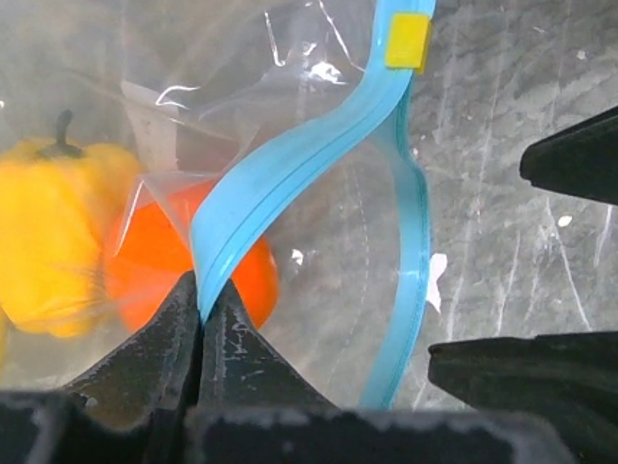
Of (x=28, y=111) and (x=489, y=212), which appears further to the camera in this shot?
(x=489, y=212)

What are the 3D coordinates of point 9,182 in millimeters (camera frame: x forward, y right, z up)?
(246, -125, 21)

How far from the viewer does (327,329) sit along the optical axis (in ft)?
1.17

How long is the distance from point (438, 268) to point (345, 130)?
235 millimetres

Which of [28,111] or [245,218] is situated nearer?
[245,218]

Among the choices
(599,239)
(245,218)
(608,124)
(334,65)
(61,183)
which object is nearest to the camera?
(245,218)

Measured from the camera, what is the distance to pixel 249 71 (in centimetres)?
33.7

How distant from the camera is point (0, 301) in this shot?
0.815ft

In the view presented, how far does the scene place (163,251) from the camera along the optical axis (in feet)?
0.85

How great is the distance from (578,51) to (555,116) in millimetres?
39

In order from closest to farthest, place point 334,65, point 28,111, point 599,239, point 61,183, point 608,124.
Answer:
point 608,124 < point 61,183 < point 28,111 < point 334,65 < point 599,239

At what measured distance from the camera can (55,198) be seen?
9.42 inches

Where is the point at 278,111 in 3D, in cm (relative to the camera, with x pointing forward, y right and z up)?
(34.3, -1.7, 6.7)

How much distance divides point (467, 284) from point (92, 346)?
8.27 inches

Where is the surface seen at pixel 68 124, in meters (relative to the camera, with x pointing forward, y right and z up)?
(0.320, -0.129, 0.058)

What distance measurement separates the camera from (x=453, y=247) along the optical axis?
0.36 metres

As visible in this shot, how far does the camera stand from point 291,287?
0.35 metres

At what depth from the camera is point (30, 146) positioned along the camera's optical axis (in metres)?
0.32

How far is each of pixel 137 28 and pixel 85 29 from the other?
0.03 meters

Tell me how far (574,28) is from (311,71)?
0.15 metres

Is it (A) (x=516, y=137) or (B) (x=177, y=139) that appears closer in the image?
(B) (x=177, y=139)

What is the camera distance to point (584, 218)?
37.7 centimetres

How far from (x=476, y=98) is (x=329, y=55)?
0.09m
